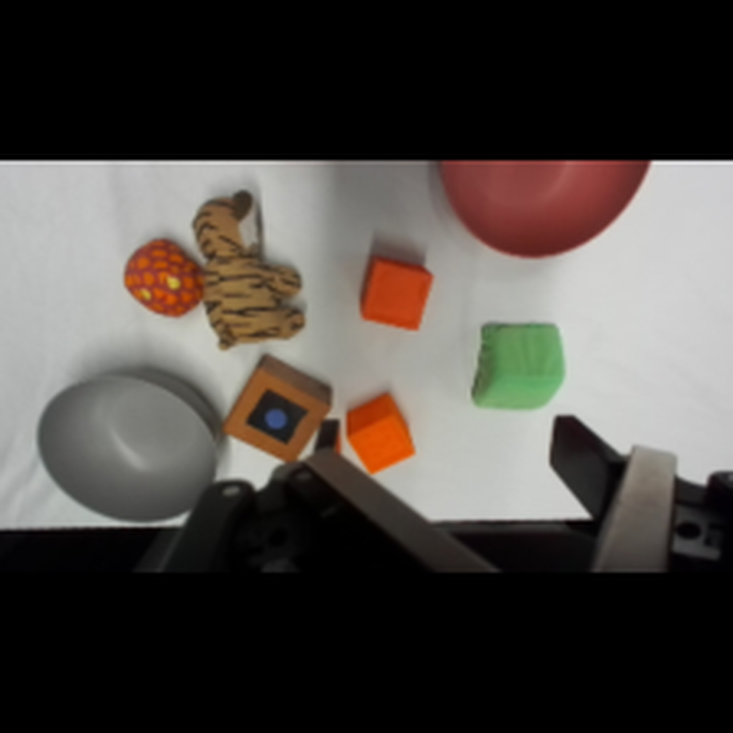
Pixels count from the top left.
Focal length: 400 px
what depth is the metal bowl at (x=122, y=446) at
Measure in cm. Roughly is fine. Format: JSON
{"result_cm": 46}

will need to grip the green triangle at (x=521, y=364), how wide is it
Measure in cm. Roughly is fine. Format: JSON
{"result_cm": 8}

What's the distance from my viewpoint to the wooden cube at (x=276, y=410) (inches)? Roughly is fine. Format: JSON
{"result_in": 17}

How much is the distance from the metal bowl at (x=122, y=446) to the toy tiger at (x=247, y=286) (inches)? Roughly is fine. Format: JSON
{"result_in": 11}

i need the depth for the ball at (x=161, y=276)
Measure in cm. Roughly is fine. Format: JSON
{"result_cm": 35}

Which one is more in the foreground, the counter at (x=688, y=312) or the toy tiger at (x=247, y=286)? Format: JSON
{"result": "toy tiger"}

